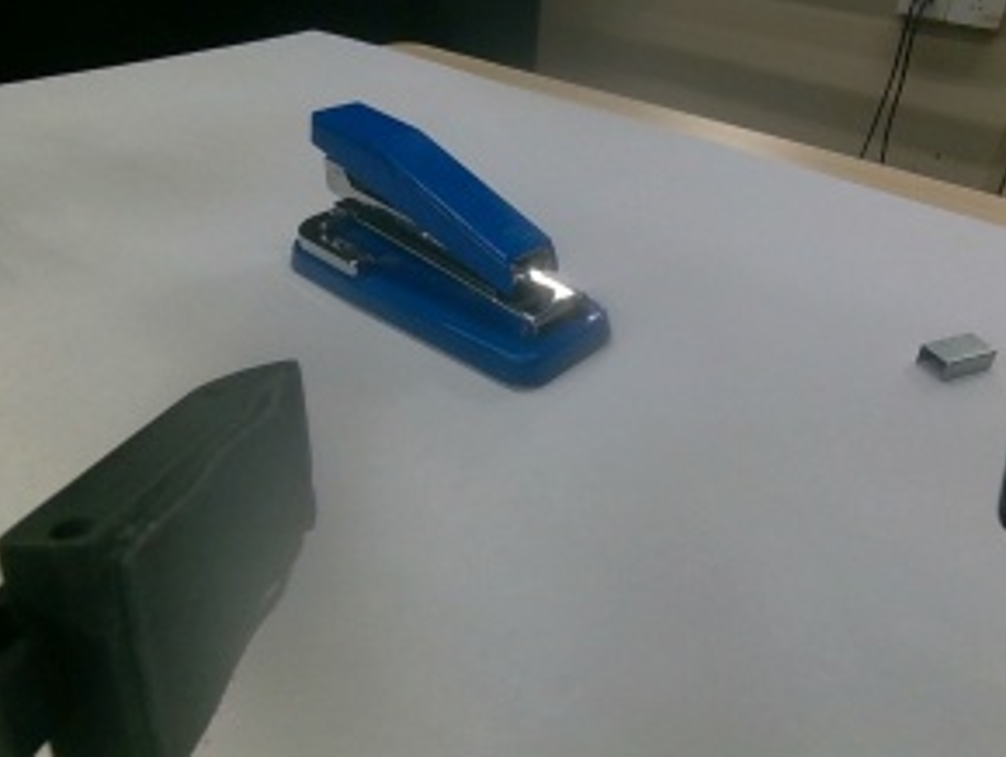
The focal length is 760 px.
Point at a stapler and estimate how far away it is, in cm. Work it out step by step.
Position in the image: (424, 248)
Edges: (405, 328), (483, 184)
Span in the image = √((483 - 405)² + (328 - 184)²) = 164 px
Physical span ≈ 5.7 cm
Depth = focal length × physical span / span in the image = 760 × 5.7 / 164 = 26.4 cm
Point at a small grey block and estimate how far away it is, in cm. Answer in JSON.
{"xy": [955, 355], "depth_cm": 26.1}
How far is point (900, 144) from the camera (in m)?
1.441
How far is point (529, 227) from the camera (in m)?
0.257
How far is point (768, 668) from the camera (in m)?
0.168
